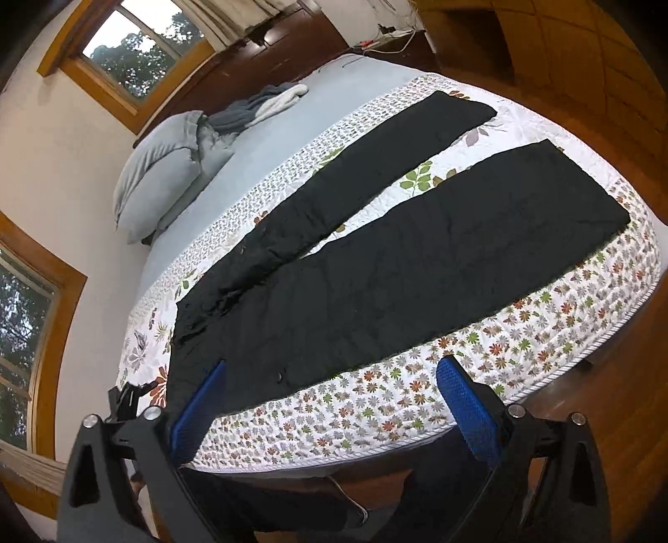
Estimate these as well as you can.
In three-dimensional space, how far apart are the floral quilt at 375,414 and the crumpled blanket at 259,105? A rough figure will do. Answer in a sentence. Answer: In the real scene, the floral quilt at 375,414 and the crumpled blanket at 259,105 are separated by 1552 mm, point to point.
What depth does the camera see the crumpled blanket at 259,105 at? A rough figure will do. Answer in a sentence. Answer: Measured from the camera, the crumpled blanket at 259,105 is 1166 mm away.
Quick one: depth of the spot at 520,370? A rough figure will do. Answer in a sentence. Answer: Seen from the camera, the spot at 520,370 lies at a depth of 210 mm.
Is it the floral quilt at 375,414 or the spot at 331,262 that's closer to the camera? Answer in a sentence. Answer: Comparing the floral quilt at 375,414 with the spot at 331,262, the nearer to the camera is the floral quilt at 375,414.
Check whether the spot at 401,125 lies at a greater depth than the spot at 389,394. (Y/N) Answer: Y.
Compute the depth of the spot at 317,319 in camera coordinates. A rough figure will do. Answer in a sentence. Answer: The picture puts the spot at 317,319 at a depth of 367 mm.
